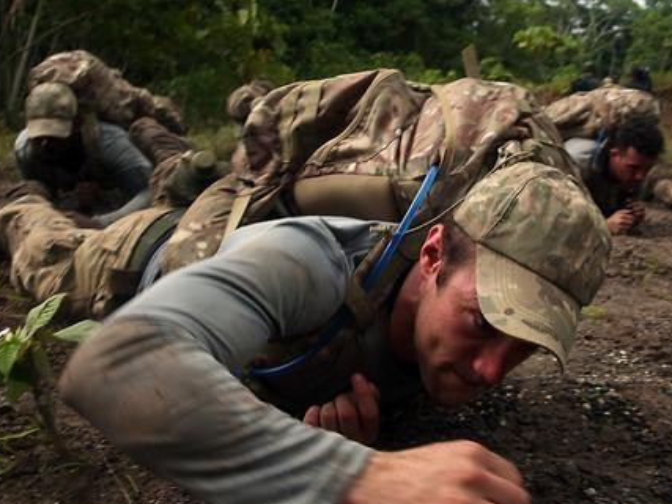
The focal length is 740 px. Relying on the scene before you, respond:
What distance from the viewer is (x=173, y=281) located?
1214mm

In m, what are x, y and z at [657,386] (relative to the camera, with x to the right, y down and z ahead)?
(1.03, 0.43, 2.30)

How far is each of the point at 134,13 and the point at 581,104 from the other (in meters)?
4.46

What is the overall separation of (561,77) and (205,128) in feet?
31.5

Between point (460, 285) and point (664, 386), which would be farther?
point (664, 386)

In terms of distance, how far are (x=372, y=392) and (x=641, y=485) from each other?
2.50 feet

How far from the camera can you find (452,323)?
145 centimetres

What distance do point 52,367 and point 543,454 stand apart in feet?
5.14

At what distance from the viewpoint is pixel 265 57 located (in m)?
9.32

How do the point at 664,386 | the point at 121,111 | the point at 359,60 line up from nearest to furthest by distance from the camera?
1. the point at 664,386
2. the point at 121,111
3. the point at 359,60

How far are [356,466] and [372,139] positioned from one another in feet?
4.00

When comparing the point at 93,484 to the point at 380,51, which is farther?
the point at 380,51

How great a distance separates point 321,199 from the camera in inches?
78.9

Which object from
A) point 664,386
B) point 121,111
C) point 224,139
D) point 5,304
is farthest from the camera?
point 224,139

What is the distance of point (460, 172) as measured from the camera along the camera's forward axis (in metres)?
1.85

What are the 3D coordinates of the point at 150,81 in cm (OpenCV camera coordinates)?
(-209, -194, 870)

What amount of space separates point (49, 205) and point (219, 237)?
176 cm

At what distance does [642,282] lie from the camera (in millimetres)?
3613

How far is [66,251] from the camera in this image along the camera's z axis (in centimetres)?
294

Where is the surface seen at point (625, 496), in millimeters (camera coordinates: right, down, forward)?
(703, 596, 1748)

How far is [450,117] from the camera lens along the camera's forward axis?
199cm

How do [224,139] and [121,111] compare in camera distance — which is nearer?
[121,111]

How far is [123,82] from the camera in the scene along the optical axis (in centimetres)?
443
